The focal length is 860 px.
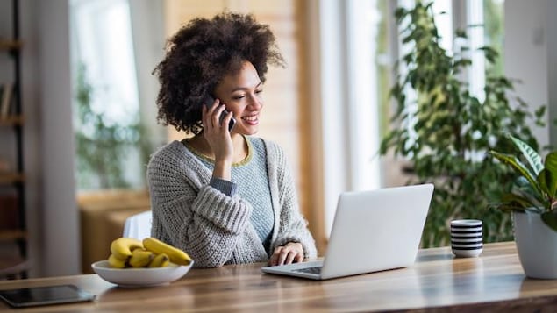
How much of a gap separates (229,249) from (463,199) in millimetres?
1571

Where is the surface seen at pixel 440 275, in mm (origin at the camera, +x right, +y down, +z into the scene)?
(399, 294, 2127)

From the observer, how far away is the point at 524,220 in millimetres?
2100

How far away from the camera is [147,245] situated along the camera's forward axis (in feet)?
7.02

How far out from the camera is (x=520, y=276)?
209cm

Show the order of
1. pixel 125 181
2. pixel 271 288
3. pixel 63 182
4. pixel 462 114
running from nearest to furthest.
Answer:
pixel 271 288, pixel 462 114, pixel 63 182, pixel 125 181

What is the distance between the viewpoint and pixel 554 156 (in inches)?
81.8

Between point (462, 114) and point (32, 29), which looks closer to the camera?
point (462, 114)

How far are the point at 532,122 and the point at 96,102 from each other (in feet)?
12.5

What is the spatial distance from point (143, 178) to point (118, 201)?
35cm

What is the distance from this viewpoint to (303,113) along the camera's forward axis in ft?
20.2

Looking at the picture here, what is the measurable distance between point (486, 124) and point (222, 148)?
1.52m

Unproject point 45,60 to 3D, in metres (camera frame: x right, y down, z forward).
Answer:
(-1.45, -0.60, 5.37)

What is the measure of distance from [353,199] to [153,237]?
2.71 ft

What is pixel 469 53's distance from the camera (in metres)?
4.55

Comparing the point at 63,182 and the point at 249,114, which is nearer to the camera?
the point at 249,114

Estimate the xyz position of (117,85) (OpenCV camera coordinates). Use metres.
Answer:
(-1.27, -0.56, 6.81)

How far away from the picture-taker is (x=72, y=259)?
18.0ft

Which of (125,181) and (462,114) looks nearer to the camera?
(462,114)

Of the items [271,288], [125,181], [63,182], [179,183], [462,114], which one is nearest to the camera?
[271,288]

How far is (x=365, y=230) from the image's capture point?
6.93ft

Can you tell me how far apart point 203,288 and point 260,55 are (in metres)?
1.06

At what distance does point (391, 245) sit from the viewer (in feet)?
7.23
